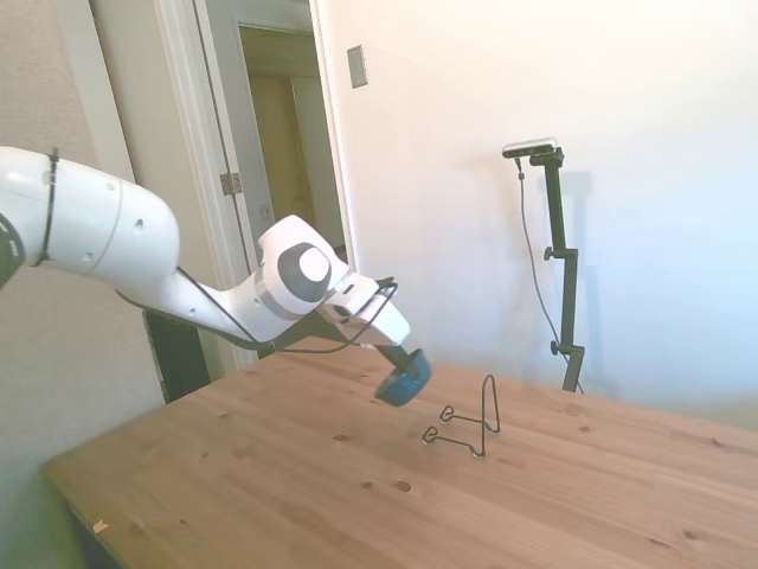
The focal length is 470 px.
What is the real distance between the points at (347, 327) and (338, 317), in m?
0.090
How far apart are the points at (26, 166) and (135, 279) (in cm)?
13.9
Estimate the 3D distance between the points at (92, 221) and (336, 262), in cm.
36.3
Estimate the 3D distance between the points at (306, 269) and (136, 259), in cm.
22.2
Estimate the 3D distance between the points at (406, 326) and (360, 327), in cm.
9.2
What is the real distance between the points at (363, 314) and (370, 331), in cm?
5.6
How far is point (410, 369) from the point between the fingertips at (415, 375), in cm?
2.2
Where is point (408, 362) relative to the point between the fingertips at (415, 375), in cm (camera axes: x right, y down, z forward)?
-1.4, -2.6, -1.8
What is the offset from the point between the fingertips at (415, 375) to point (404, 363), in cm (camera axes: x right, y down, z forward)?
-2.0, -2.4, -2.2
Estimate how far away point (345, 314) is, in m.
0.709
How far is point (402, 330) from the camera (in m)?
0.700
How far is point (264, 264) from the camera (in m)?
0.654
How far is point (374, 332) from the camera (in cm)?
72.5
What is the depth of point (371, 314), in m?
0.690
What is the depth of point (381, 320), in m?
0.691
